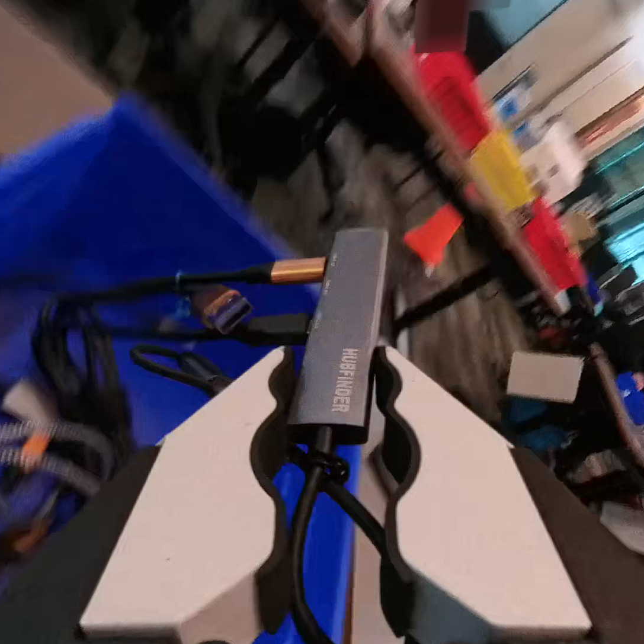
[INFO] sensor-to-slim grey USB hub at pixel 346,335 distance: 14.0 cm
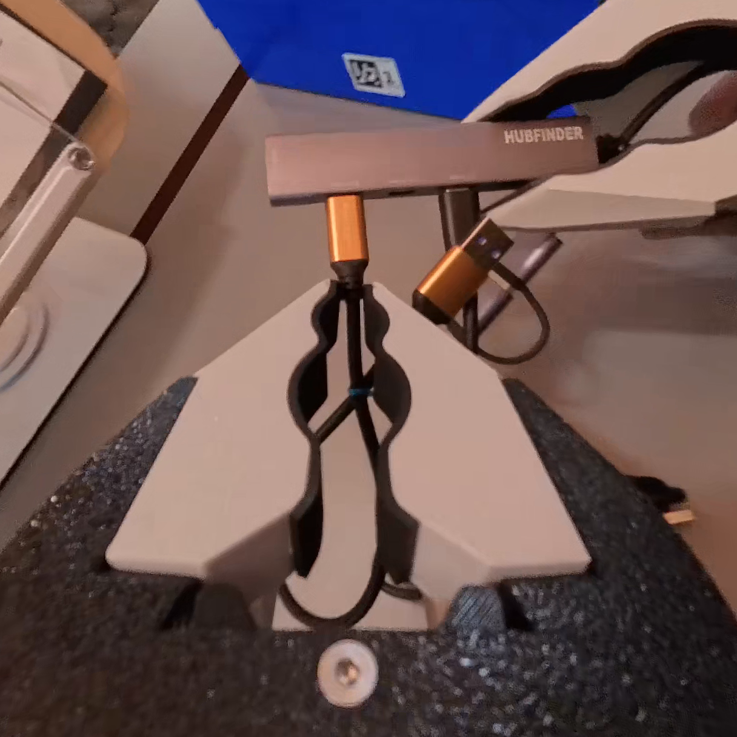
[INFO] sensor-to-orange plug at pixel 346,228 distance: 14.6 cm
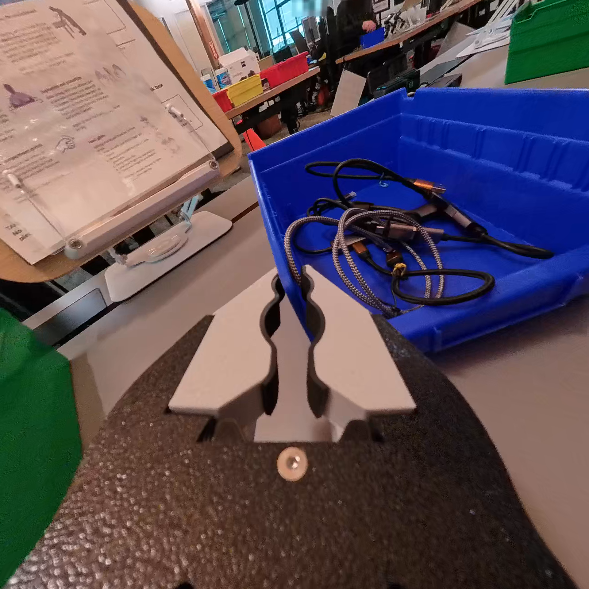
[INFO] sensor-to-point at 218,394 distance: 6.7 cm
